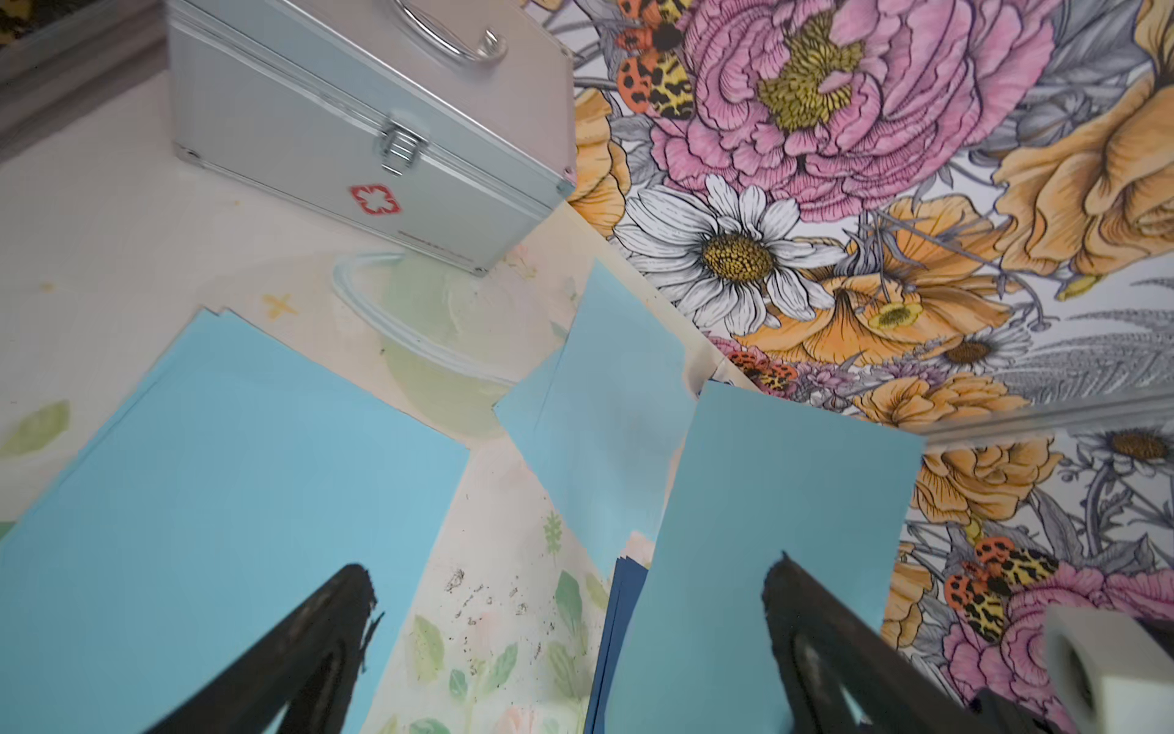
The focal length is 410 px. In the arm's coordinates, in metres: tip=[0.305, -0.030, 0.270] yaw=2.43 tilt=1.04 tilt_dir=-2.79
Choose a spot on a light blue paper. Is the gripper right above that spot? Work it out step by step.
Light blue paper: pixel (254, 478)
Spot straight below the gripper: (333, 552)
Offset right in the image: about -0.055 m
Offset up in the image: about 0.042 m
Image right, in the arm's axes = (cos(yaw), sin(yaw)) = (cos(2.43), sin(2.43)) = (-0.757, 0.653)
Image up, in the arm's axes = (-sin(yaw), cos(yaw)) = (-0.653, -0.757)
Move = offset right * image right + offset up * image up = -0.055 * (-0.757, 0.653) + 0.042 * (-0.653, -0.757) = (0.014, -0.068) m
New position = tip + move = (0.305, -0.030) + (0.014, -0.068) = (0.319, -0.098) m
Distance to move = sqrt(0.014^2 + (-0.068)^2) = 0.069 m
Lined up (within 0.02 m)? 0.069 >= 0.02, so no
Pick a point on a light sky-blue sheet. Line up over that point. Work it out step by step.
Light sky-blue sheet: pixel (597, 414)
Spot straight below the gripper: (333, 552)
Offset right in the image: about 0.257 m
Offset up in the image: about 0.133 m
Image right, in the arm's axes = (cos(yaw), sin(yaw)) = (cos(2.43), sin(2.43)) = (-0.757, 0.653)
Image up, in the arm's axes = (-sin(yaw), cos(yaw)) = (-0.653, -0.757)
Move = offset right * image right + offset up * image up = 0.257 * (-0.757, 0.653) + 0.133 * (-0.653, -0.757) = (-0.281, 0.067) m
New position = tip + move = (0.305, -0.030) + (-0.281, 0.067) = (0.024, 0.037) m
Distance to move = sqrt((-0.281)^2 + 0.067^2) = 0.289 m
Lined up before moving (within 0.02 m)? 0.289 >= 0.02, so no
